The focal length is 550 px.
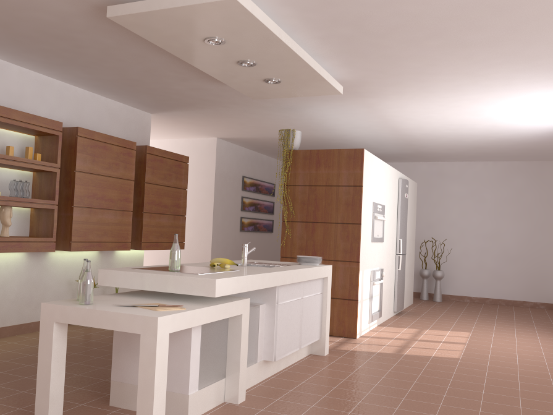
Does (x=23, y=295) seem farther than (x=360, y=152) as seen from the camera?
No

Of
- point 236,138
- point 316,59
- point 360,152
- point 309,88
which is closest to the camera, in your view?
point 316,59

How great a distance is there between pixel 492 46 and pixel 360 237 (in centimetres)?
240

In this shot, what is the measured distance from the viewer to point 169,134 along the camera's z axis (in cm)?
839

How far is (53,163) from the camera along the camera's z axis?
16.3ft

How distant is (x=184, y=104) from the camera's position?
634cm

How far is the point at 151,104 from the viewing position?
638 cm

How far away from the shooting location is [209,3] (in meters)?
3.14

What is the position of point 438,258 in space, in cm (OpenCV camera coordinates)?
(294, 92, 1000)

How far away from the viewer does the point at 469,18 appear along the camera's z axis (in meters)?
3.55

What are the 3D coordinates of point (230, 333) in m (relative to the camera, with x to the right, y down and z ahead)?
(-0.29, 0.78, 3.41)

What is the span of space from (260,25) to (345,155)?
8.70ft

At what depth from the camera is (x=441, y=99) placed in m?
5.63

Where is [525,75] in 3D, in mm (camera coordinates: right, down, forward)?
(2117, -1119, 4712)

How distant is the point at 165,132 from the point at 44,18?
440 cm

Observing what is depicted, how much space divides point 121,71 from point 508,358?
4.48 metres

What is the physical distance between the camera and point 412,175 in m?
10.3

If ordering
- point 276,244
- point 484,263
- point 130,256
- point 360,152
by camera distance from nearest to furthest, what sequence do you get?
point 360,152, point 130,256, point 484,263, point 276,244

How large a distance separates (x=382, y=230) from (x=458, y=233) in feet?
12.3

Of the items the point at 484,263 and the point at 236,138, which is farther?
the point at 484,263

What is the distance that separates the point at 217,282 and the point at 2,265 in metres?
2.88

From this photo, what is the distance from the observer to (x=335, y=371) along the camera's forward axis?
14.2 ft

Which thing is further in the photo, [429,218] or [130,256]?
[429,218]
